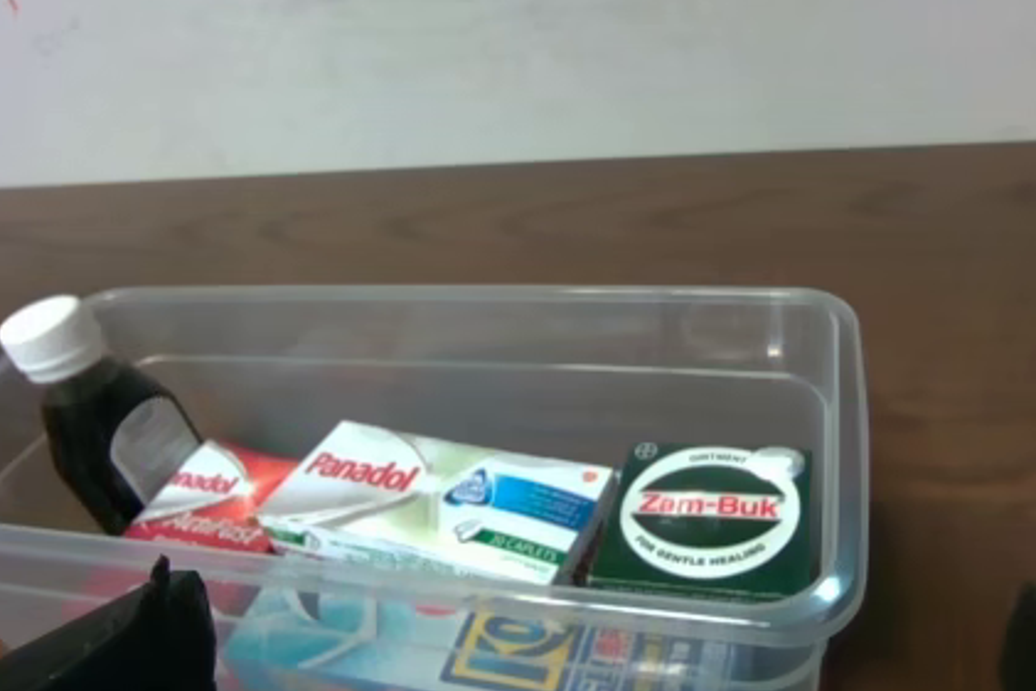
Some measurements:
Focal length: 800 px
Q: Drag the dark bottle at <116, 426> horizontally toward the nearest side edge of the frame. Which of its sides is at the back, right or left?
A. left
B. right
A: B
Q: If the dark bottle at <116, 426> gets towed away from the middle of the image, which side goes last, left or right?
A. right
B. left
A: A
